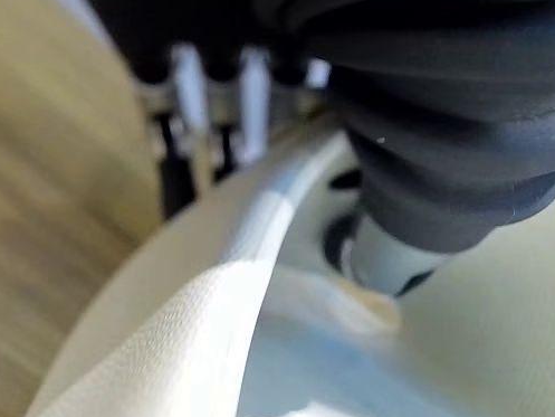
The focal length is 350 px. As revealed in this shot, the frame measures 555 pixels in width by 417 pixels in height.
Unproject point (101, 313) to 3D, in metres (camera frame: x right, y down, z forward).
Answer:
(-0.048, 0.029, 0.095)

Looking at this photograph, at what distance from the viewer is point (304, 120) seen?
0.325ft

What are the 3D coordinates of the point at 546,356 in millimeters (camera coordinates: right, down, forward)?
(116, 63, 153)

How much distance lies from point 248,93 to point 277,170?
0.070 metres

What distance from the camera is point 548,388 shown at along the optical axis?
153 mm

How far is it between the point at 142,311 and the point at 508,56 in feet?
0.247

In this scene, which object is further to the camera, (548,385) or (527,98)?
(548,385)

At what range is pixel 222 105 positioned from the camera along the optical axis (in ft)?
0.493

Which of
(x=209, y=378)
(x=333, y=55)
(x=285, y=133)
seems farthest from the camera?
(x=285, y=133)

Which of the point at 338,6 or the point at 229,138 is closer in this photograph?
the point at 338,6

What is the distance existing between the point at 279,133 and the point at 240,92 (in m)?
0.023

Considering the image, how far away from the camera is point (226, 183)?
83 millimetres

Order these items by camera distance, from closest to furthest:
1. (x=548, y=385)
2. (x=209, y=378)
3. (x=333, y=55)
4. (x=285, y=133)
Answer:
(x=209, y=378), (x=333, y=55), (x=285, y=133), (x=548, y=385)

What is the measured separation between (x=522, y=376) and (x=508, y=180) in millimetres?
136

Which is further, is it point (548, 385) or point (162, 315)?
point (548, 385)

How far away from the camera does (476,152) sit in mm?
66

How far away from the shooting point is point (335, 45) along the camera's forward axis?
71 millimetres

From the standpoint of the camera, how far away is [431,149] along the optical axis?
0.225ft

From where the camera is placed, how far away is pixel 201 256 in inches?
2.61

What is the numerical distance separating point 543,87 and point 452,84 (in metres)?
0.013

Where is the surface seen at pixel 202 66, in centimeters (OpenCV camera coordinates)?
(-2.3, -4.4, 10.9)

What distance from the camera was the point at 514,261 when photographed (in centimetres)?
15.0

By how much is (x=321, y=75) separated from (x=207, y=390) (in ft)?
0.289
